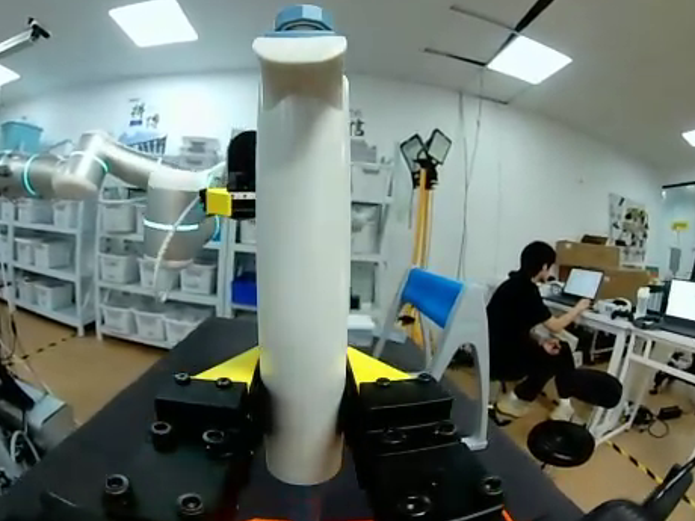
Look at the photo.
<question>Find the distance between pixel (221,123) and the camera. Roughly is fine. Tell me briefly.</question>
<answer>Looking through the camera, pixel (221,123) is about 8 feet away.</answer>
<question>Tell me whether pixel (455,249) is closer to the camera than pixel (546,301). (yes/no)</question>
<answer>No</answer>
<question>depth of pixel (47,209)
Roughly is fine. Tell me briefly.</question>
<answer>In camera coordinates, pixel (47,209) has a depth of 7 feet.</answer>
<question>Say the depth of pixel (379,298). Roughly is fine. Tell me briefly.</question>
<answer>The depth of pixel (379,298) is 9 feet.</answer>
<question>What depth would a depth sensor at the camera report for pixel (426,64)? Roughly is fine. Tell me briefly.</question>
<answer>Pixel (426,64) lies at roughly 8 feet from the camera.</answer>
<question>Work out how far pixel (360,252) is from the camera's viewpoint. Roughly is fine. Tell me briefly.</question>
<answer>From the lens, pixel (360,252) is about 7 feet away.</answer>
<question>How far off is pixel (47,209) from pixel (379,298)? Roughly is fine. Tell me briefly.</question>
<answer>Measured point to point, pixel (379,298) and pixel (47,209) are 11 feet apart.</answer>
